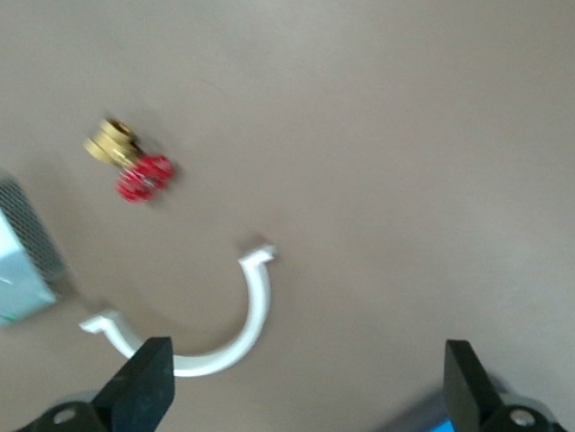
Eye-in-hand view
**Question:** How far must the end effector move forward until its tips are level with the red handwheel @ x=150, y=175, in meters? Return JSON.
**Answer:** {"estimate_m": 0.242}

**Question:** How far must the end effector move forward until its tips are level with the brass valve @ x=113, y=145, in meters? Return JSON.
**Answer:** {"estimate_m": 0.255}

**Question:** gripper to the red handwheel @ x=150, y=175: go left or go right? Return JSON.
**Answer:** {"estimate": "left"}

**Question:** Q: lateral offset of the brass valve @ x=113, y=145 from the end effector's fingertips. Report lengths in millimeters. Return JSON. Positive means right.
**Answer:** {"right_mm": -192}

